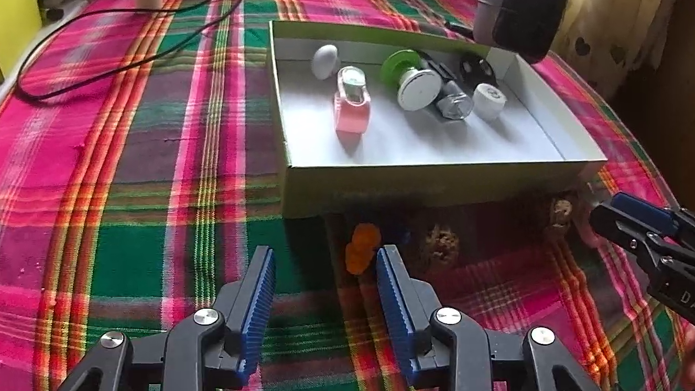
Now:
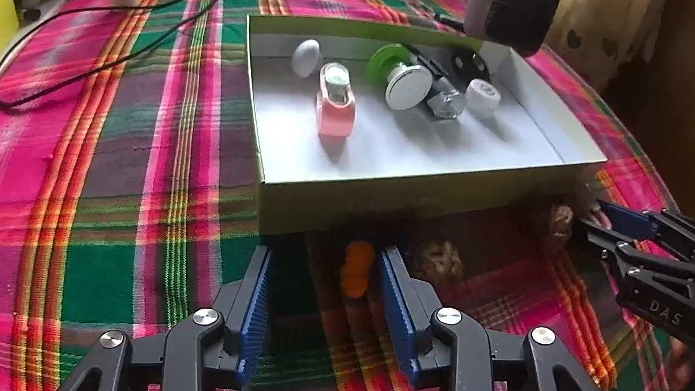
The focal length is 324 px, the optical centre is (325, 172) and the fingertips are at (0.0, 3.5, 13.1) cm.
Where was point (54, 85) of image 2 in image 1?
[82, 81]
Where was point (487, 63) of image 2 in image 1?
[494, 68]
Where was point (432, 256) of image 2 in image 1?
[438, 241]
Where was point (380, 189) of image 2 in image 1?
[392, 180]
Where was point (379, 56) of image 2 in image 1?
[392, 60]
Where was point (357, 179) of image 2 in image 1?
[371, 169]
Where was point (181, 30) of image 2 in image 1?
[204, 32]
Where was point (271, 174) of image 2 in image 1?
[293, 165]
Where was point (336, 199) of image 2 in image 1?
[352, 189]
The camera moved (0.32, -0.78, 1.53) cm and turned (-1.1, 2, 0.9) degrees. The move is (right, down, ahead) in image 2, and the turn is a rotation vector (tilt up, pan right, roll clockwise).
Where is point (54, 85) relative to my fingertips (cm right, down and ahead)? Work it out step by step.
In image 1: (82, 81)
Lens distortion: too large to triangulate
Depth by eye ≈ 16.4 cm
Right of the camera ≈ -19.4 cm
Down from the camera ≈ -6.2 cm
Offset = (right, down, depth) − fingertips = (-19.4, -6.2, 16.4) − (0.0, 3.5, 13.1) = (-19.4, -9.7, 3.3) cm
Between the fingers? no
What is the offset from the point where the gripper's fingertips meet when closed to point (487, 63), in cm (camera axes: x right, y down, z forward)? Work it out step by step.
In image 1: (494, 68)
Lens distortion: too large to triangulate
Depth by eye ≈ 26.7 cm
Right of the camera ≈ 15.4 cm
Down from the camera ≈ -10.4 cm
Offset = (right, down, depth) − fingertips = (15.4, -10.4, 26.7) − (0.0, 3.5, 13.1) = (15.4, -13.9, 13.6) cm
Between the fingers? no
